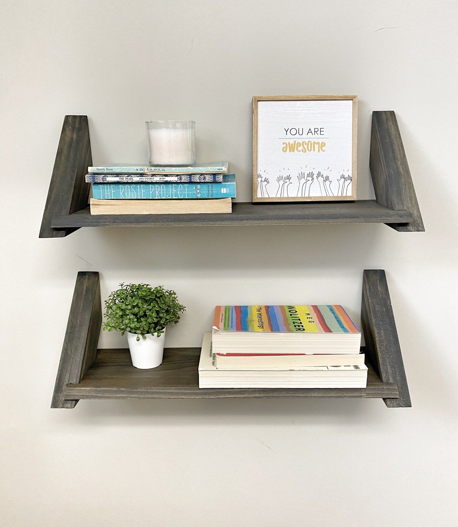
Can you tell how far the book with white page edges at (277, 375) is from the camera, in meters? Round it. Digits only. 1.03
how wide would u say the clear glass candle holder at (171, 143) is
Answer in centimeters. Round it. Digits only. 8
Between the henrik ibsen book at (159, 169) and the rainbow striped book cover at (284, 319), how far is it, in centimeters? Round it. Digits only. 30
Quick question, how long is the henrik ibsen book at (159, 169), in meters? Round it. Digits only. 0.19
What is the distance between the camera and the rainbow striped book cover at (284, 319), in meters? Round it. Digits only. 1.09
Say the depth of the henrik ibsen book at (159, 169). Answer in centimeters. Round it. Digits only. 99
